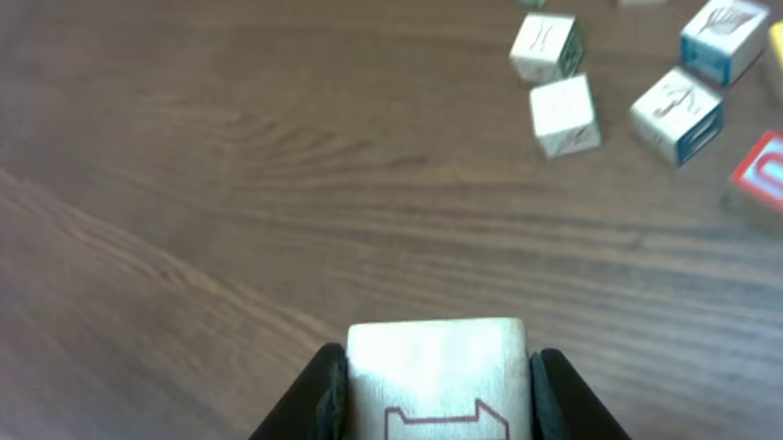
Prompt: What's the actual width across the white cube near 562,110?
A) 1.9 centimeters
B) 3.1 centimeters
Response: B

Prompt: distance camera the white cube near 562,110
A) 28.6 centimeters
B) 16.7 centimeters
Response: A

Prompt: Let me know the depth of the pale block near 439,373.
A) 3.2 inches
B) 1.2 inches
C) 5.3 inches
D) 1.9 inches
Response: A

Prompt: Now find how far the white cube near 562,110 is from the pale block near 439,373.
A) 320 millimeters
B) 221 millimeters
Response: B

